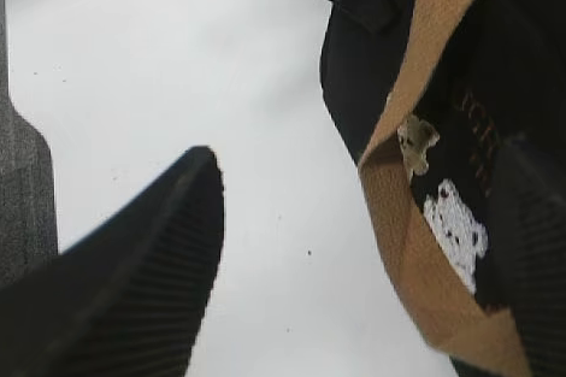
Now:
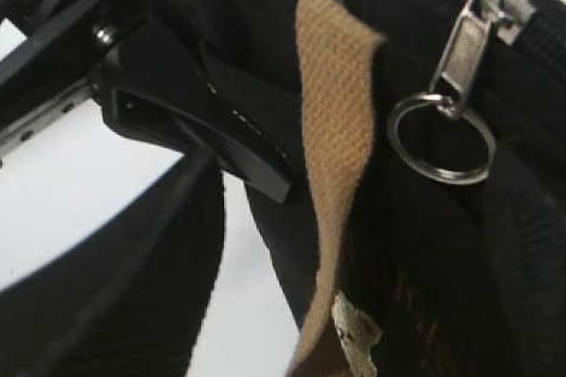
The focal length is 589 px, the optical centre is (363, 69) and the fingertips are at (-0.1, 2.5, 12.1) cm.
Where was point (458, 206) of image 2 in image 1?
[540, 37]
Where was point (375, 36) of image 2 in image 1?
out of view
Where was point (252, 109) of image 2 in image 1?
out of view
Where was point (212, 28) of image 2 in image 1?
out of view
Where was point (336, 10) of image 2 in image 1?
out of view
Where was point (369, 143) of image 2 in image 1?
out of view
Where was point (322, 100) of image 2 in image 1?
out of view
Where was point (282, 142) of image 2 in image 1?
out of view
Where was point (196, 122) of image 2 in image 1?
out of view
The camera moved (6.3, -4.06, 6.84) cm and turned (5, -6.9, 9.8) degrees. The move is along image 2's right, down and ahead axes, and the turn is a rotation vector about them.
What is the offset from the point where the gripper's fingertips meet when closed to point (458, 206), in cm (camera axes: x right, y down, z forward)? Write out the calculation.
Same point in image 1: (540, 37)
Lens distortion: small
Corrected for the turn = (540, 37) rotated by (-5, 6.9, -9.8) degrees = (616, 51)
Shift in x = 616 − 458 = 158 px
Pixels from centre = 616 − 363 = 253 px
Depth = (focal length × move right − pixels from centre × move ahead) ÷ shift = (589 × 6.3 − 253 × 6.84) ÷ 158 = (3710.7 − 1730.52) ÷ 158 = 1980.18 ÷ 158 = 12.5 cm
Right of the camera = (x − centre x) × depth ÷ focal length = (458 − 363) × 12.5 ÷ 589 = 2.0 cm
Down from the camera = (y − centre y) × depth ÷ focal length = (206 − 69) × 12.5 ÷ 589 = 2.9 cm
From the fingertips = (right, down, depth) − fingertips = (2.0, 2.9, 12.5) − (-0.1, 2.5, 12.1) = (2.1, 0.4, 0.4) cm
Would closing now pinch that exact spot? maybe
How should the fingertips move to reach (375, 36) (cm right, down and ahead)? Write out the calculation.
Same point in image 1: out of view, so can't triangulate
Depth ≈ 12.2 cm
Right of the camera = (x − centre x) × depth ÷ focal length = (375 − 363) × 12.2 ÷ 589 = 0.2 cm
Down from the camera = (y − centre y) × depth ÷ focal length = (36 − 69) × 12.2 ÷ 589 = -0.7 cm
From the fingertips = (right, down, depth) − fingertips = (0.2, -0.7, 12.2) − (-0.1, 2.5, 12.1) = (0.3, -3.2, 0.1) cm
Would closing now pinch that exact spot? no
